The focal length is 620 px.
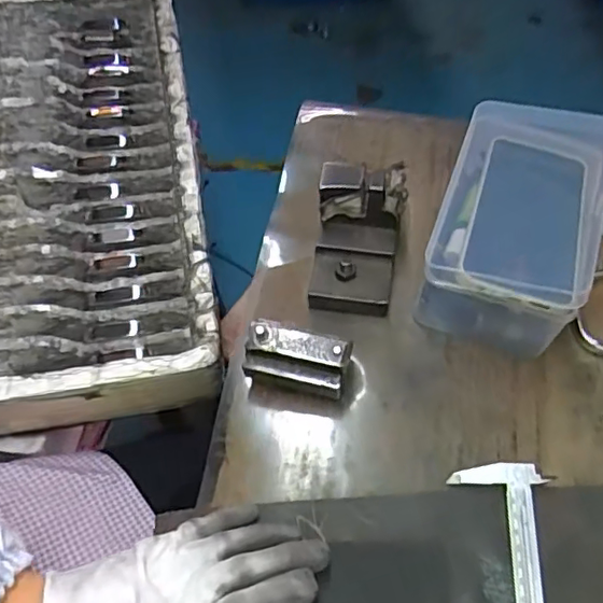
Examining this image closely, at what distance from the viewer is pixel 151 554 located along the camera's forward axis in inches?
14.36

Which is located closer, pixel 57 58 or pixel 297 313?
pixel 297 313

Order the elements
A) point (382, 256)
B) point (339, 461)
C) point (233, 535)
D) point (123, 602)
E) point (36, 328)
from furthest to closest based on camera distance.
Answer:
point (36, 328), point (382, 256), point (339, 461), point (233, 535), point (123, 602)

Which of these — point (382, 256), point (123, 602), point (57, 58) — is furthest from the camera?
point (57, 58)

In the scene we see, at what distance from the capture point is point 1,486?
53.1 centimetres

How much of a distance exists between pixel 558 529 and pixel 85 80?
706mm

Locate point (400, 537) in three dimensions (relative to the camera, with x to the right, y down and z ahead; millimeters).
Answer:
(63, 152, 393)

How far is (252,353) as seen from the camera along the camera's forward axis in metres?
0.429

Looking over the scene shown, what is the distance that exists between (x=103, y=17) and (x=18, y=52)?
118 mm

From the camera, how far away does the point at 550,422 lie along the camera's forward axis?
17.62 inches

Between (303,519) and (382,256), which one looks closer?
(303,519)

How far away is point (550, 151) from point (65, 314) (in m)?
0.453

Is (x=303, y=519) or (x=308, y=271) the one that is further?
(x=308, y=271)

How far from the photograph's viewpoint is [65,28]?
821mm

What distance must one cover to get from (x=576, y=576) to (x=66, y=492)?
411 mm

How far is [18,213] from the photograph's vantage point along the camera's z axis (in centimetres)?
63.8

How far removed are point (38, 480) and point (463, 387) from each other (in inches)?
14.50

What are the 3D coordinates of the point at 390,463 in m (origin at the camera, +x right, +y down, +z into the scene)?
(0.061, 0.112, 0.424)

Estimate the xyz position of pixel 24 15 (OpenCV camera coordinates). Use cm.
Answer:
(-34.2, -35.2, 80.4)

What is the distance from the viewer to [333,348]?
416mm

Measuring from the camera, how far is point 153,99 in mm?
764

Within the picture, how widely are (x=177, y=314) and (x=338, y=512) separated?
28.4 cm

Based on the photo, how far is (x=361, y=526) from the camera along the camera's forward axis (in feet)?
1.311
